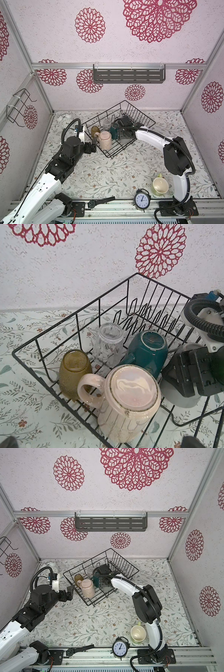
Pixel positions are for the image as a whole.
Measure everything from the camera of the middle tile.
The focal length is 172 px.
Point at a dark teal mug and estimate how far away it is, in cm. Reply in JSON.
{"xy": [149, 352], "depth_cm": 30.5}
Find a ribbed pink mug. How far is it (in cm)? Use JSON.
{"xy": [129, 406], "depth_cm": 22.9}
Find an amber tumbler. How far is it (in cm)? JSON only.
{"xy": [75, 374], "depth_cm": 29.5}
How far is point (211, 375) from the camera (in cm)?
23.6
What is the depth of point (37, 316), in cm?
52.1
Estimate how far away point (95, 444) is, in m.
0.32
